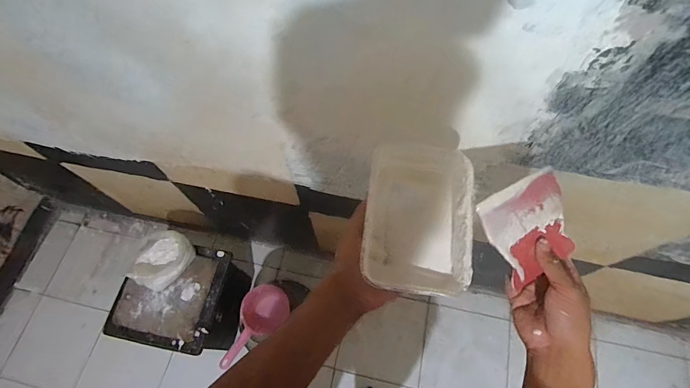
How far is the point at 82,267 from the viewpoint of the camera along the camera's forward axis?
1.439m

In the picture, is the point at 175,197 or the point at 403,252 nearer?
the point at 403,252

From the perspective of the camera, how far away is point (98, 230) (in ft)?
4.797

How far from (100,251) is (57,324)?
287 millimetres

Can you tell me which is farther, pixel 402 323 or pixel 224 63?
pixel 402 323

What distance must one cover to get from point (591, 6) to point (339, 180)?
0.549m

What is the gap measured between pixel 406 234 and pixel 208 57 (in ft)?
1.244

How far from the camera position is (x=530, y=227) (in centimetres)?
42.5

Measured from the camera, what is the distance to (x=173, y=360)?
134.0 cm

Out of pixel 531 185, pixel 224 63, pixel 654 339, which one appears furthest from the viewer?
pixel 654 339

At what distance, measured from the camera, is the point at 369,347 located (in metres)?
1.316

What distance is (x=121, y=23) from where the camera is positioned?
0.544m

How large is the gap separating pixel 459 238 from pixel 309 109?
32.4cm

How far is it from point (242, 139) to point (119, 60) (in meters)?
0.245

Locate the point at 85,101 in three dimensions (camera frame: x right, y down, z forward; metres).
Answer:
(-0.528, -0.189, 0.756)

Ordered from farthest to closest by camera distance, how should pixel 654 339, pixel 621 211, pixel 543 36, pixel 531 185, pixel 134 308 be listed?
pixel 654 339 > pixel 134 308 > pixel 621 211 > pixel 531 185 > pixel 543 36

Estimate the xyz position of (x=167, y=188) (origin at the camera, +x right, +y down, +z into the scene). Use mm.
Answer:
(-677, -21, 1417)

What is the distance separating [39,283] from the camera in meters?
1.431

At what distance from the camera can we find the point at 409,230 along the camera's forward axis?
1.469 ft

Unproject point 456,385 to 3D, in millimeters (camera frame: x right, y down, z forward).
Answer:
(389, 669, 1295)

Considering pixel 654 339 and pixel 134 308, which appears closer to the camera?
pixel 134 308

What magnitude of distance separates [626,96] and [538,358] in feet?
1.064

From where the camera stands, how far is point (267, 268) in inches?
57.70
